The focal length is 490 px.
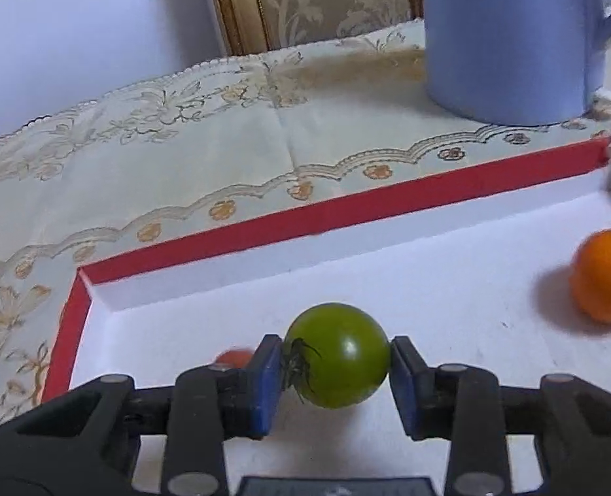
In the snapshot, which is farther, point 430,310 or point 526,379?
point 430,310

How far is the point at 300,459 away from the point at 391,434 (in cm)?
3.6

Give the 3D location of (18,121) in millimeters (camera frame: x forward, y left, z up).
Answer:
(783, 544, 230)

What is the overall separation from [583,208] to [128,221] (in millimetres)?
294

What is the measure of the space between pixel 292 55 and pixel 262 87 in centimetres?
9.0

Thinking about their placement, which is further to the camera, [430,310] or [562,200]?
[562,200]

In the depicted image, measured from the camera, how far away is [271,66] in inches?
20.02

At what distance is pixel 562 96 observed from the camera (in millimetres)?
310

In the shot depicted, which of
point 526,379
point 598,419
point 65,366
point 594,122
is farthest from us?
point 594,122

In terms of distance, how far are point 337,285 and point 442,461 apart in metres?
0.10

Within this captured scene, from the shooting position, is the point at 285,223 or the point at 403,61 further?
the point at 403,61

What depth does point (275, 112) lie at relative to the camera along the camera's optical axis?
16.25 inches

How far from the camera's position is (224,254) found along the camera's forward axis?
247mm

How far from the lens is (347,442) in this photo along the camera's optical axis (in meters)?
0.18

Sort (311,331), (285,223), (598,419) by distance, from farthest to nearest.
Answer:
(285,223)
(311,331)
(598,419)

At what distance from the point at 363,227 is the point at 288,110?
7.95 inches

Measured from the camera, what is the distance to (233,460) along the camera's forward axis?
181mm

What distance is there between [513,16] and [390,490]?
0.32 m

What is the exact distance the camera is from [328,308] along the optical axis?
14.7cm

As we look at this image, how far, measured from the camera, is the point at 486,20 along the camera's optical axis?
0.957 feet

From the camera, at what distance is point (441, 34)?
1.085ft

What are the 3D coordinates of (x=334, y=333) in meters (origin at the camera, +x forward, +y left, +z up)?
(0.139, -0.008, -0.025)

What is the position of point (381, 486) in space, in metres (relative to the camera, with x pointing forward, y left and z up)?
(0.062, -0.010, -0.034)
